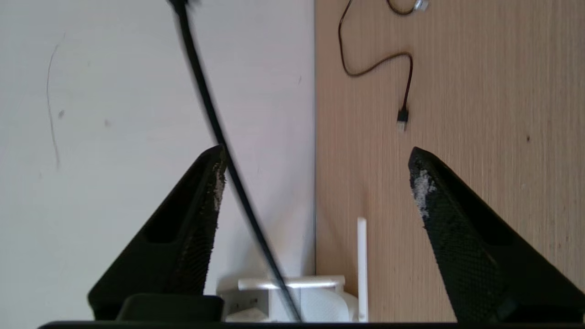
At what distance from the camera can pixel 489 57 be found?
307 mm

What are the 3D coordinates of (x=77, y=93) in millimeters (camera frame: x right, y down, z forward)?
(-273, -94, 374)

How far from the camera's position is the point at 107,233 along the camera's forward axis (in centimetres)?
38.9

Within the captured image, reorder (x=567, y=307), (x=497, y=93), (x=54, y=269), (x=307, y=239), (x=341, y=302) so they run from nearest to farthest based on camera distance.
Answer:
(x=567, y=307), (x=497, y=93), (x=54, y=269), (x=341, y=302), (x=307, y=239)

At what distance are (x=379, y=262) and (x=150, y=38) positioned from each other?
457 mm

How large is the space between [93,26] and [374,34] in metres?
0.385

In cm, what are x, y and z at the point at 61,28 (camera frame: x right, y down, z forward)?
(-28.6, -17.3, 36.6)

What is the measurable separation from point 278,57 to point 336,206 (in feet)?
0.912

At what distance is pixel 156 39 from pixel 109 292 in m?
0.444

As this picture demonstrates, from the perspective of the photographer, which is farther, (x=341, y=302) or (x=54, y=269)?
(x=341, y=302)

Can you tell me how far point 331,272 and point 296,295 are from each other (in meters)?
0.078

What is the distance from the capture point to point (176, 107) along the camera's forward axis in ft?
1.424

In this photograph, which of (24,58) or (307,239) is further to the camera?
(307,239)

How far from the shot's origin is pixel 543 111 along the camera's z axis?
0.270m

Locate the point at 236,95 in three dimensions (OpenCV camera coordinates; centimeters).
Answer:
(-9.0, -11.8, 48.0)

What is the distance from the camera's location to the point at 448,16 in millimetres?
344

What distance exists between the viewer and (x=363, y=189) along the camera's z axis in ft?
1.490

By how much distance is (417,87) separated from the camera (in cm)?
37.7

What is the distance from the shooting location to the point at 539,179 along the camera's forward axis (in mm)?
272

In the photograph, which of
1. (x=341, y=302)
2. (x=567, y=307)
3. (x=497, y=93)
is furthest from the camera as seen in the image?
(x=341, y=302)

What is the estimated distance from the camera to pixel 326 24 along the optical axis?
52.4 centimetres

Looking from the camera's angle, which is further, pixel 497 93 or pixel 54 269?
pixel 54 269

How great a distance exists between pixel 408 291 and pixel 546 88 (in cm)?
27.7
